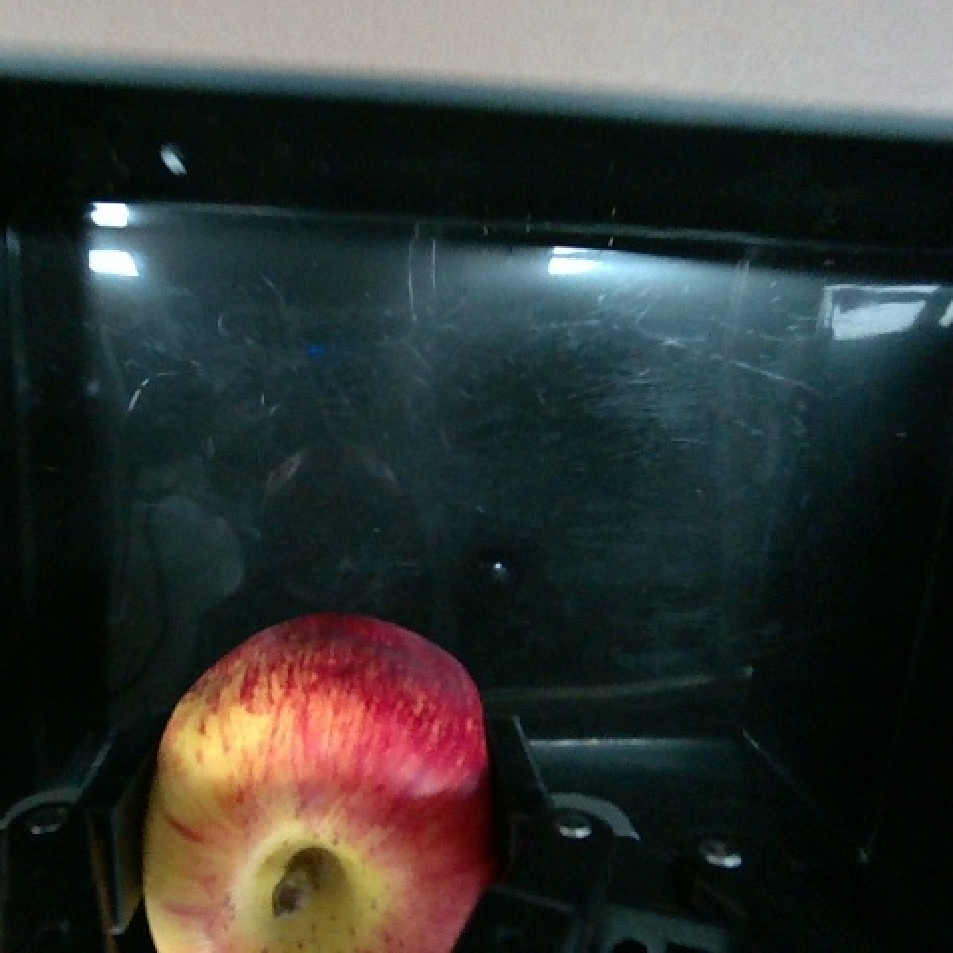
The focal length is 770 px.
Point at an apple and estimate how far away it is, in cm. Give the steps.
Pixel: (324, 797)
Edges: (153, 783), (489, 783)
Size in the image = 489 - 153 = 336 px
Actual size ~ 5.7 cm
Distance = focal length * actual size / size in the image = 770 * 5.7 / 336 = 13.1 cm
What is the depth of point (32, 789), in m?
0.26
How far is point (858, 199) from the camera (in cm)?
18.4
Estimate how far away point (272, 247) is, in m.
0.23
